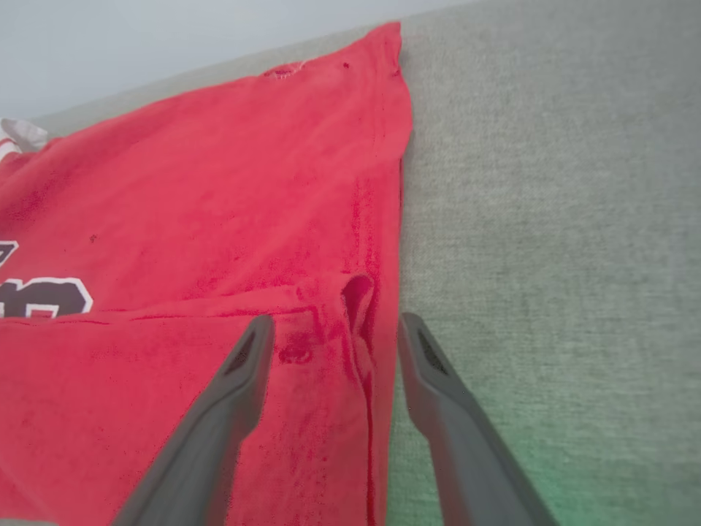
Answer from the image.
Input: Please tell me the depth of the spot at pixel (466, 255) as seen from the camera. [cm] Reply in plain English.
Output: The z-distance from the camera to the spot at pixel (466, 255) is 14.4 centimeters.
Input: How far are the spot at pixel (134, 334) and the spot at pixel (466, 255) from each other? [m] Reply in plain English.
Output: The Euclidean distance from the spot at pixel (134, 334) to the spot at pixel (466, 255) measures 0.136 meters.
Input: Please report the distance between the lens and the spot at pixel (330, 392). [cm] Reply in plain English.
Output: From where the picture was taken, the spot at pixel (330, 392) is about 11.5 centimeters away.
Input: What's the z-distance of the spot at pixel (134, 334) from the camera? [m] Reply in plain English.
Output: In camera coordinates, the spot at pixel (134, 334) has a depth of 0.140 meters.
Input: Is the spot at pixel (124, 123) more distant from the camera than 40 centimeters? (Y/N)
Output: N
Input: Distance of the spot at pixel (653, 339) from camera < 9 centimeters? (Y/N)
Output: N
